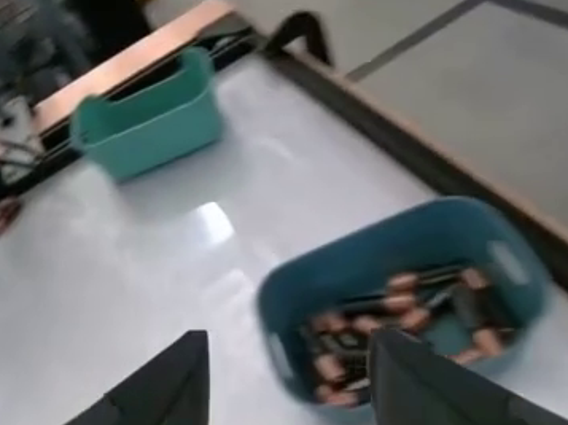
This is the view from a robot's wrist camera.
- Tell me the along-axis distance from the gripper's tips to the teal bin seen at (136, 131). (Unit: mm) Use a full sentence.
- The forward distance from the fingertips along the gripper's axis to the teal bin seen at (136, 131) is 417 mm.
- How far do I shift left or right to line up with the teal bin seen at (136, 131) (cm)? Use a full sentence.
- I need to move sideways to line up with the teal bin seen at (136, 131), and the move is 11.3 cm left.
